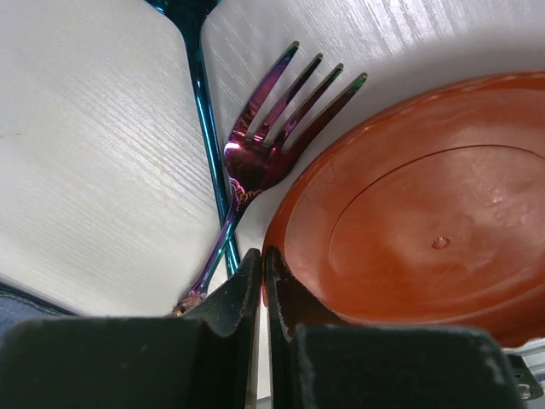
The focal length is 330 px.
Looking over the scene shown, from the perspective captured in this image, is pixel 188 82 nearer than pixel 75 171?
Yes

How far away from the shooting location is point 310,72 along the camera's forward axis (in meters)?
0.105

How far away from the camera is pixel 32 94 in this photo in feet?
0.358

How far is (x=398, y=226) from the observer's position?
0.153m

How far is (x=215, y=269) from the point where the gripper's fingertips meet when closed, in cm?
3.6

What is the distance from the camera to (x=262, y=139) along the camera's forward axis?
0.120 m

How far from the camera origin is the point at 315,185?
13.6 cm

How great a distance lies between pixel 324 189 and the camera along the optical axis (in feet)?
0.454

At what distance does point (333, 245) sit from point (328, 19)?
0.099 m

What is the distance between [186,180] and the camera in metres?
0.134

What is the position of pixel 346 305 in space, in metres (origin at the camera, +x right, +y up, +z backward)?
(0.039, -0.052, -0.176)

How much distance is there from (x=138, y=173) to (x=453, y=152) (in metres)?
0.122

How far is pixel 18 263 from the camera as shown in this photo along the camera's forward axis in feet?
0.547

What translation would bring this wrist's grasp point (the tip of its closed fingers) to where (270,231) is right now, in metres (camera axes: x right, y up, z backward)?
(0.003, 0.009, 0.000)

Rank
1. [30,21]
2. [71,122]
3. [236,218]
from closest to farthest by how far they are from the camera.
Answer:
[30,21] → [71,122] → [236,218]

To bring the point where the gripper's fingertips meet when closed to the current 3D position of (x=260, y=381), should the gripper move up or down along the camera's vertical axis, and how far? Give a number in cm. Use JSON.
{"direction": "down", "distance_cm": 2.9}

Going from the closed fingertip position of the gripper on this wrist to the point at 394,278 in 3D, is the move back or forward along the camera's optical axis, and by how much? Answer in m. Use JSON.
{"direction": "forward", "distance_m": 0.021}

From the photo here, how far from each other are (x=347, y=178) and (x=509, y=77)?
0.203 feet

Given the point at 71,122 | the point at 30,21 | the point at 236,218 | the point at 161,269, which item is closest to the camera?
the point at 30,21

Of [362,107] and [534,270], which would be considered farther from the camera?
[534,270]

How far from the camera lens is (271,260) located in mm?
124

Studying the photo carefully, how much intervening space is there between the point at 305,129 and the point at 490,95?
61 millimetres

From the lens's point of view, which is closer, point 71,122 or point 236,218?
point 71,122

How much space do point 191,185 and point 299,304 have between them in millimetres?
72

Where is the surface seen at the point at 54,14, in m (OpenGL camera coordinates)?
(-0.062, 0.055, -0.094)

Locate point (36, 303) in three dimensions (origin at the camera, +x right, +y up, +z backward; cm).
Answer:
(-13.4, -5.5, -18.7)

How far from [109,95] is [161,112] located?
0.056ft
